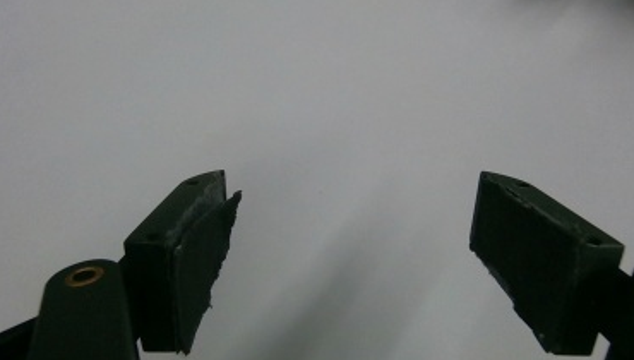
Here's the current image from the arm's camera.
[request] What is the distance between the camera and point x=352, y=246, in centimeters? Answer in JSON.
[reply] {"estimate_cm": 17.8}
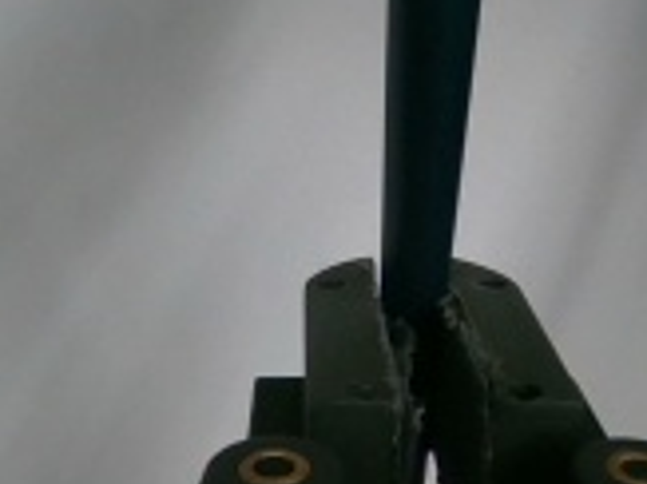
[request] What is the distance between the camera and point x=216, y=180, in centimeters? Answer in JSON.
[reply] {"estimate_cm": 20.7}
